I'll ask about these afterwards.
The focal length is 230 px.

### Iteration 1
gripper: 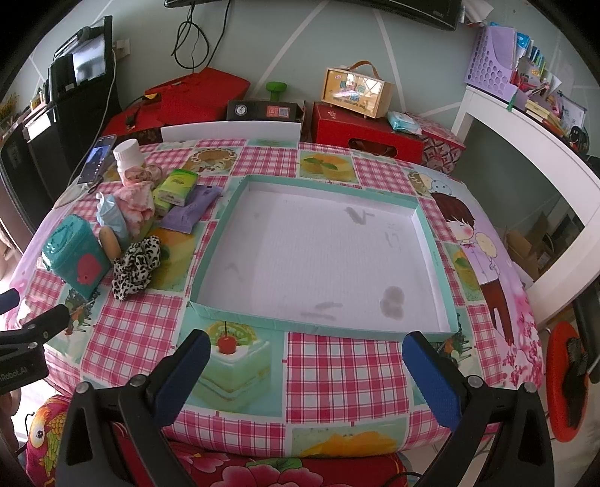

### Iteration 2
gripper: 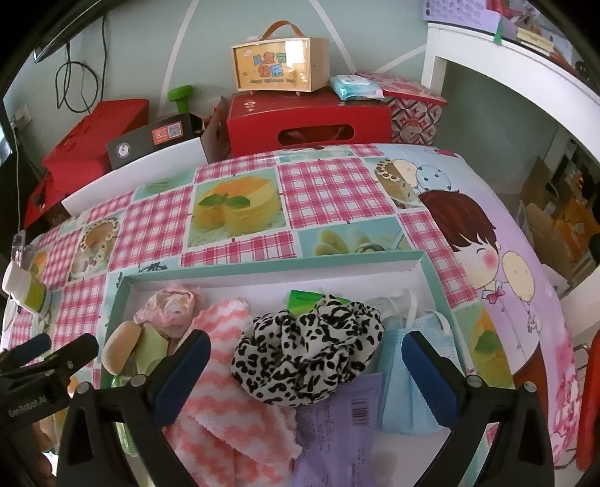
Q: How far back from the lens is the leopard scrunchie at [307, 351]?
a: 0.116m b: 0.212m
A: a: 0.116m
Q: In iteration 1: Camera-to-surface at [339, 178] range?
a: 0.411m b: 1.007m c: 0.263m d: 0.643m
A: a: 0.411m
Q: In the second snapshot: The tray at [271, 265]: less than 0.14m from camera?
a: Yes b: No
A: b: No
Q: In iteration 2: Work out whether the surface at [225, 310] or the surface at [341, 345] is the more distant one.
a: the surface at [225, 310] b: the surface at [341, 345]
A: a: the surface at [225, 310]
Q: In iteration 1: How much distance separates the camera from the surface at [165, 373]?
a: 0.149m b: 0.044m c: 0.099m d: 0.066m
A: d: 0.066m
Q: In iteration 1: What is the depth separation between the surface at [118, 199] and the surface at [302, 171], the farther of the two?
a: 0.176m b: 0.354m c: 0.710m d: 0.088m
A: a: 0.176m
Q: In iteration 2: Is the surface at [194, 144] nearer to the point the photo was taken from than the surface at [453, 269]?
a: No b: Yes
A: a: No
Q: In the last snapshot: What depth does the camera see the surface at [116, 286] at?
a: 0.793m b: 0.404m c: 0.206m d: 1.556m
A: c: 0.206m
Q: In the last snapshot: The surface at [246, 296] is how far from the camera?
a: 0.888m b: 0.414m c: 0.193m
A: c: 0.193m
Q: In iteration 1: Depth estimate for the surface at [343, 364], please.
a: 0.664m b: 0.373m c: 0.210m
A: c: 0.210m
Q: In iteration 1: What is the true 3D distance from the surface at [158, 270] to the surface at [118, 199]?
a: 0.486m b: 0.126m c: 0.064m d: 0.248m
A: b: 0.126m
